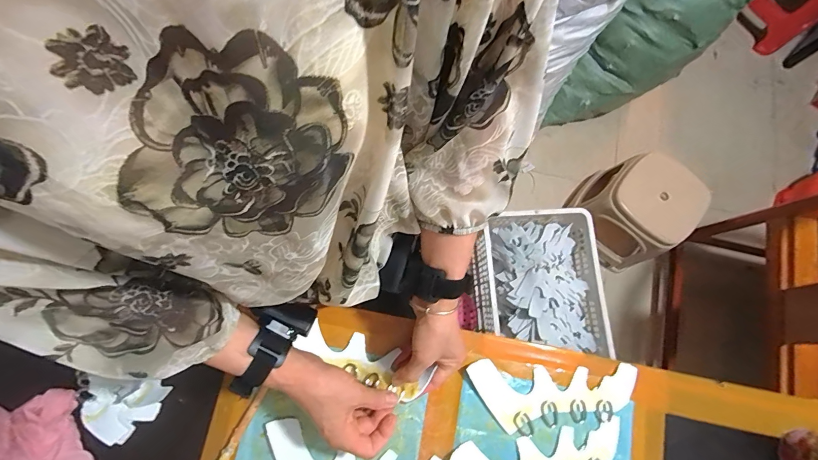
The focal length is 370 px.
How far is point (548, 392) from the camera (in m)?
0.464
